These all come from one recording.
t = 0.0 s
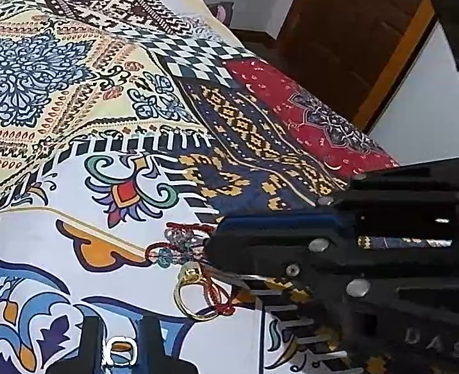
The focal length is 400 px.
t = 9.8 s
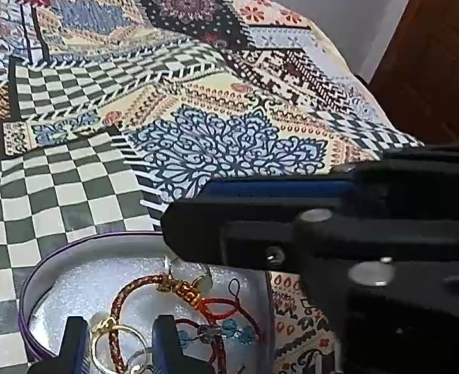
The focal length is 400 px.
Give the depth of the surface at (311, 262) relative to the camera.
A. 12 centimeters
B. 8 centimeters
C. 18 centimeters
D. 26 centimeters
B
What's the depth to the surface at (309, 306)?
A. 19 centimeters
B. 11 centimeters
A
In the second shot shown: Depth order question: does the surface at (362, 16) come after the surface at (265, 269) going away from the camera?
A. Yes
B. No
A
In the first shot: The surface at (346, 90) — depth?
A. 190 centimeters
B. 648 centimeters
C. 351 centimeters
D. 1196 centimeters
A
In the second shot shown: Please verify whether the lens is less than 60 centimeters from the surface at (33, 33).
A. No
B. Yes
B
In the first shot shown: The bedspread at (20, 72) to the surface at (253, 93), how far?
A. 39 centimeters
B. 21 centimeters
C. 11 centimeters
B
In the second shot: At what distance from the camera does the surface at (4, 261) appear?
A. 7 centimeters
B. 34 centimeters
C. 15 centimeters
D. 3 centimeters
C
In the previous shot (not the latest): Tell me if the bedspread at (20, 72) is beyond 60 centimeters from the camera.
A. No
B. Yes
A
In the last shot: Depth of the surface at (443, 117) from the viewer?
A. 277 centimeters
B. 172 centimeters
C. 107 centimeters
B
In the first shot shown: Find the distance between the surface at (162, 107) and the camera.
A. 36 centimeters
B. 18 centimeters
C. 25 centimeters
C
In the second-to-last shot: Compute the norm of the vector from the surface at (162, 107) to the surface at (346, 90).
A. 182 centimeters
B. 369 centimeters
A
